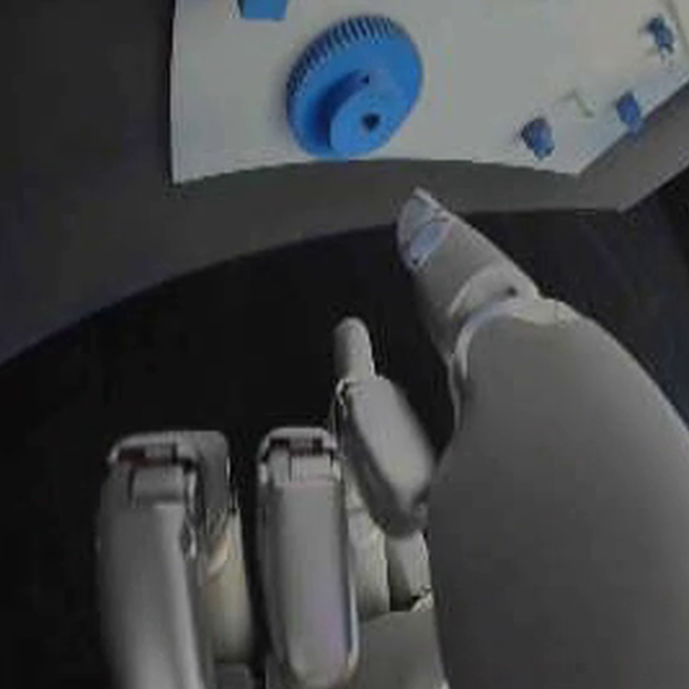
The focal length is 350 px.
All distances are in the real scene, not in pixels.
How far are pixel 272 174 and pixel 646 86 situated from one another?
30.8 centimetres

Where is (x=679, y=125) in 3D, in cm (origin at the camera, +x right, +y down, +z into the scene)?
(39.8, -25.2, 27.5)

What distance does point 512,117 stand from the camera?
0.209 meters

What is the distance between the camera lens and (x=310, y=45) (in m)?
0.125

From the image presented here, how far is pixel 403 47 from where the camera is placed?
0.415ft

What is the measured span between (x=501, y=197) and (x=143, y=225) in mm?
333

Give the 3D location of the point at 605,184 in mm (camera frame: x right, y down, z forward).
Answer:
(374, -212, 409)

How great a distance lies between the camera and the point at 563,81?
0.599ft

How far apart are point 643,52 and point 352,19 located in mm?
222

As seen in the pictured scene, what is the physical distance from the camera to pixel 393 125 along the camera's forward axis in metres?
0.153

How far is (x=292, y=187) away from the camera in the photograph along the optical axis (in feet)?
0.691

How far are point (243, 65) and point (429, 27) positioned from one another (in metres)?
0.079

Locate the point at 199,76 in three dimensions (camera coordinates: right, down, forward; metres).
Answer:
(-0.058, -0.080, 0.117)

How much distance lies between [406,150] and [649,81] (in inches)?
8.80

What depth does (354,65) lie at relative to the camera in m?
0.127

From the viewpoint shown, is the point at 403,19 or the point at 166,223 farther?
the point at 166,223

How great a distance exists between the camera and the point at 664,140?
1.027 feet

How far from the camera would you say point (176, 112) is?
12.5 centimetres

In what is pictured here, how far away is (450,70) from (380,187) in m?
0.097
